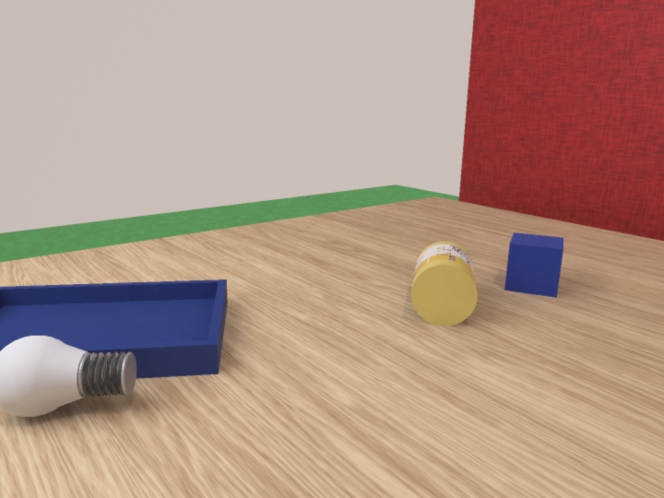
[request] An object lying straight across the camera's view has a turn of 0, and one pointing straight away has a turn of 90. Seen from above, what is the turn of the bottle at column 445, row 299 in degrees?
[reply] 78 deg
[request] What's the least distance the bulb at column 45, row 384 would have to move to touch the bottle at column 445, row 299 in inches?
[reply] 9 inches
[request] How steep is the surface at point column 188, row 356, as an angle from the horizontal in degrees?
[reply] 90 deg
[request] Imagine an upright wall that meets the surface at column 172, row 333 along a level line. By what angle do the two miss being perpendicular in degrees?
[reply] 0 deg
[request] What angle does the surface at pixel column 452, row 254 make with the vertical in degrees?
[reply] 79 deg
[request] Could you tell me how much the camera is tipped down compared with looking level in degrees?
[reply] 16 deg
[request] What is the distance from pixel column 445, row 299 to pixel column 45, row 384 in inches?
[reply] 12 inches
